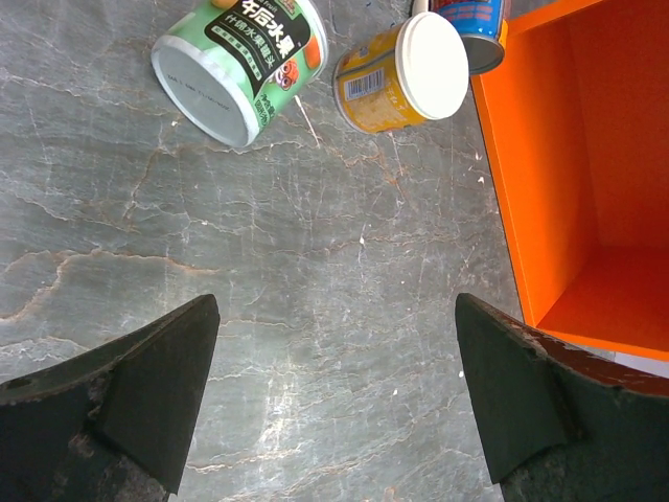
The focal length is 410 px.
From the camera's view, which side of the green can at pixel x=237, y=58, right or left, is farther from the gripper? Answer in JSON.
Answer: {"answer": "left"}
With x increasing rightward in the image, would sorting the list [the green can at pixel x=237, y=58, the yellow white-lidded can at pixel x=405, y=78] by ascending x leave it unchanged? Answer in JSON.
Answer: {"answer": "yes"}
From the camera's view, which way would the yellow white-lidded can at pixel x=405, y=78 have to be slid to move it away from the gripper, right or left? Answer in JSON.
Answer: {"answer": "right"}
